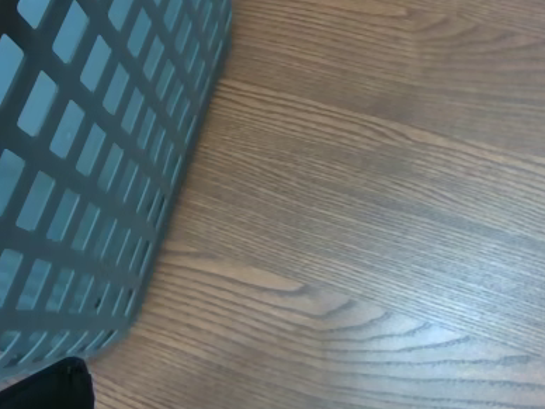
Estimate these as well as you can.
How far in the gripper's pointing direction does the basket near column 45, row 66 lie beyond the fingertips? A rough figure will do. 122 mm along the approach axis.
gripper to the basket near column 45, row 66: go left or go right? I'm going with left.
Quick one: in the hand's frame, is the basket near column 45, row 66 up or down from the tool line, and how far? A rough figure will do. Should be 48 mm up.
